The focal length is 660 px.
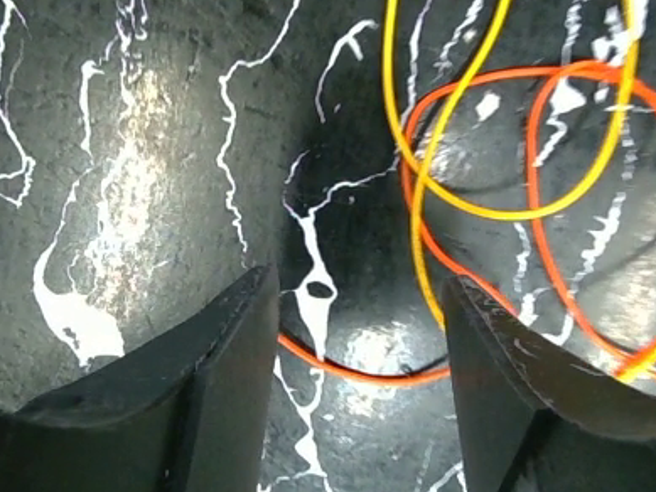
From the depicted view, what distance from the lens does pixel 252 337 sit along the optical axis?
0.128 m

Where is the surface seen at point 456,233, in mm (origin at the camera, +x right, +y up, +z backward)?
(34, 3, -175)

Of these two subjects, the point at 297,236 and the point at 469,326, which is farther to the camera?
the point at 297,236

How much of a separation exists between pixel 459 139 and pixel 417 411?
0.078 meters

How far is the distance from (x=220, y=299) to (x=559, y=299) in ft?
0.328

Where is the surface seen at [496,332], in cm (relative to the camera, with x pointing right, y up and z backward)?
(2.8, -1.5, -11.0)

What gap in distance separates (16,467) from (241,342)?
0.225 ft

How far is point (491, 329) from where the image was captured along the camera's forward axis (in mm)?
112

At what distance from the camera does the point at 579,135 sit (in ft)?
0.551

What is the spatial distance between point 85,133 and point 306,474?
111mm

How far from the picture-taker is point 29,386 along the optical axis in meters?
0.184

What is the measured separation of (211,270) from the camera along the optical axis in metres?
0.177

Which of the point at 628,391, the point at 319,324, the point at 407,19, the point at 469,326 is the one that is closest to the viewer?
the point at 628,391

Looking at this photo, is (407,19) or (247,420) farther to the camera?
(407,19)

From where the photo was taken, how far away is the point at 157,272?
0.177 metres

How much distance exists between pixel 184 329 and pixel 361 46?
3.49 inches

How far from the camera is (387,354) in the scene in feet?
0.601

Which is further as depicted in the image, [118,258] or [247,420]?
[118,258]

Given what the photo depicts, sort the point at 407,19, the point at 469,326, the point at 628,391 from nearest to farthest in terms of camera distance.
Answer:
the point at 628,391 → the point at 469,326 → the point at 407,19

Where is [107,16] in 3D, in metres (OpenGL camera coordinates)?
(-0.054, 0.056, -0.160)

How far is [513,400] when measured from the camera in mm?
83

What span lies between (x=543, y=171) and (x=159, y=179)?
0.329ft

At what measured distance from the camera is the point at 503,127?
0.167 m
